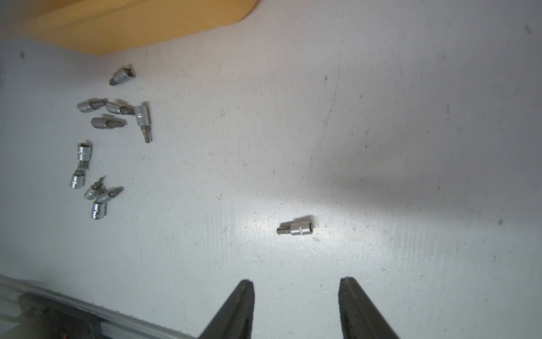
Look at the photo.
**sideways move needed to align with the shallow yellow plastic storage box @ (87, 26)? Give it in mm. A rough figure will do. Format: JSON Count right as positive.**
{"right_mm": -146}

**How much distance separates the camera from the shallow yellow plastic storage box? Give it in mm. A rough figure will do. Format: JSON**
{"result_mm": 139}

